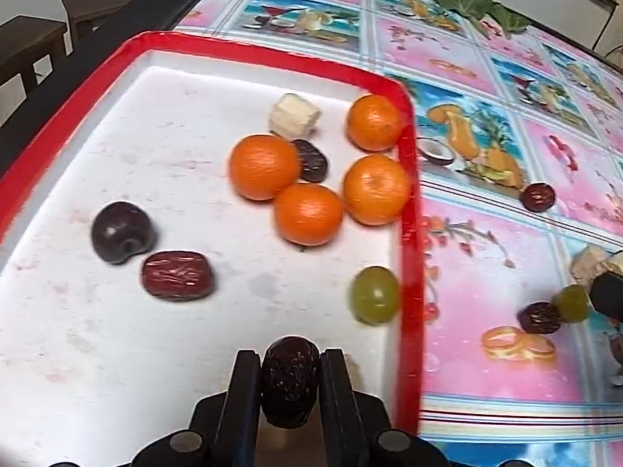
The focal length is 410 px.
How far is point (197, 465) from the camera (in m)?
0.072
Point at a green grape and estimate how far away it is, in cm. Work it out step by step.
Position in the image: (373, 289)
Opposite edges: (374, 266), (374, 324)
Size in the image = 324 − 266 = 58 px
True size ≈ 2.6 cm
Depth = focal length × true size ÷ size in the image = 410 × 2.6 ÷ 58 = 18.4 cm
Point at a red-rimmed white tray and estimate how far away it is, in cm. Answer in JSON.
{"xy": [38, 356], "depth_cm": 15.3}
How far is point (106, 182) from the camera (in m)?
0.212
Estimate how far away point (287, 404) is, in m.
0.112
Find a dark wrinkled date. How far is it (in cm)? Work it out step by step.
Position in the image: (168, 274)
Opposite edges: (141, 275), (214, 275)
Size in the image = 214 − 141 = 73 px
True size ≈ 3.1 cm
Depth = focal length × true size ÷ size in the image = 410 × 3.1 ÷ 73 = 17.4 cm
